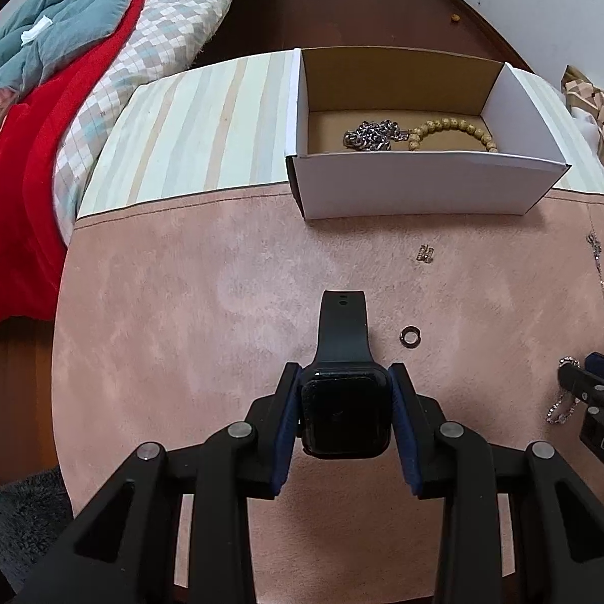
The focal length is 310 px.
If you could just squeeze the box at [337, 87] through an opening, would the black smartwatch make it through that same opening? yes
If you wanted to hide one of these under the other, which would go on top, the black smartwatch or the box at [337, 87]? the box
